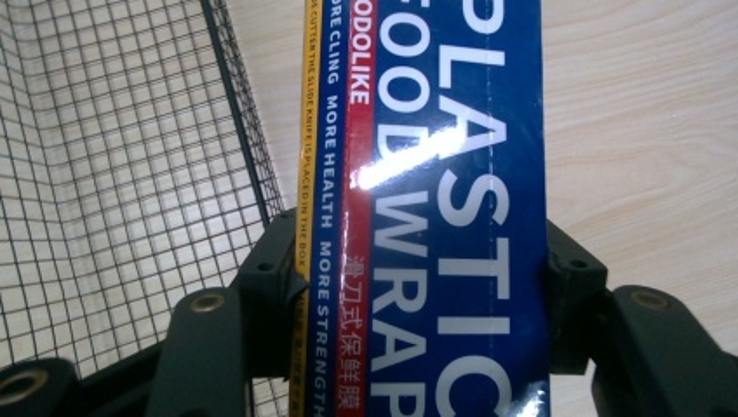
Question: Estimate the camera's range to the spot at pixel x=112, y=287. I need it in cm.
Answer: About 25.2 centimeters

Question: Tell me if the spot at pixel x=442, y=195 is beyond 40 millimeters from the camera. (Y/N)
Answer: Y

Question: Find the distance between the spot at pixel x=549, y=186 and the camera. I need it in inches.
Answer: About 10.6 inches

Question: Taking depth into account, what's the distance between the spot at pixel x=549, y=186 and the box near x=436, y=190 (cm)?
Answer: About 22.5 centimeters

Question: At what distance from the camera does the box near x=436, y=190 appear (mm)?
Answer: About 77 millimeters

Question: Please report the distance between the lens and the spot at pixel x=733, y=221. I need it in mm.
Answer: About 272 millimeters

